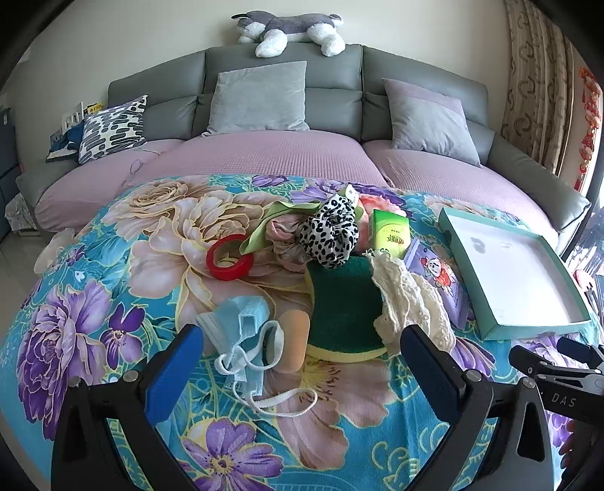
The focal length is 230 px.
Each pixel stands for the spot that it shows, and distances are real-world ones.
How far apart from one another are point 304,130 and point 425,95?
1.759 ft

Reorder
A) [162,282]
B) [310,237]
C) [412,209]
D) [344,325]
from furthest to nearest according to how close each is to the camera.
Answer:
[412,209]
[162,282]
[310,237]
[344,325]

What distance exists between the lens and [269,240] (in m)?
0.237

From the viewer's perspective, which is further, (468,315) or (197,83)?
(197,83)

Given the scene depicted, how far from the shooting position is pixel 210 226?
292 millimetres

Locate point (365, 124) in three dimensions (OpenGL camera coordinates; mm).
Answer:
(277, 583, -850)

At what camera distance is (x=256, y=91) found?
69.7 centimetres

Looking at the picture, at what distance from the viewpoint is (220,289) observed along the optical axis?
0.730ft

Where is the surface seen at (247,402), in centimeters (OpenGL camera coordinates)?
(-3.6, -9.5, -13.1)

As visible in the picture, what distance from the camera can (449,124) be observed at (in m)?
0.645

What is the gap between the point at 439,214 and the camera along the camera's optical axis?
0.354 meters

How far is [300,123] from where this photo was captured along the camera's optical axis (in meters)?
0.736

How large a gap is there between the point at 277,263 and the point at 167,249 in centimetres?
14.2

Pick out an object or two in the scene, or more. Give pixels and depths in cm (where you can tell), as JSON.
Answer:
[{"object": "smooth peach foam puff", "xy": [296, 336], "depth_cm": 14.7}, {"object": "plush floral cloth", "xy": [113, 287], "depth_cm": 20.6}, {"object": "green tissue pack", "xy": [391, 234], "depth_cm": 22.6}, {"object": "crumpled pale-blue pleated face mask", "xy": [242, 321], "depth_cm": 13.4}, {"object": "round green sponge", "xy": [344, 306], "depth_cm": 18.0}, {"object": "glossy red tape ring", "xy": [229, 257]}]

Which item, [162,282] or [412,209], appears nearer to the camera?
[162,282]

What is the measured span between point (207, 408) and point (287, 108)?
87.6 cm

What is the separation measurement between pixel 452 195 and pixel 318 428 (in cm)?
55.8

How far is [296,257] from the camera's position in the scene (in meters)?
0.235
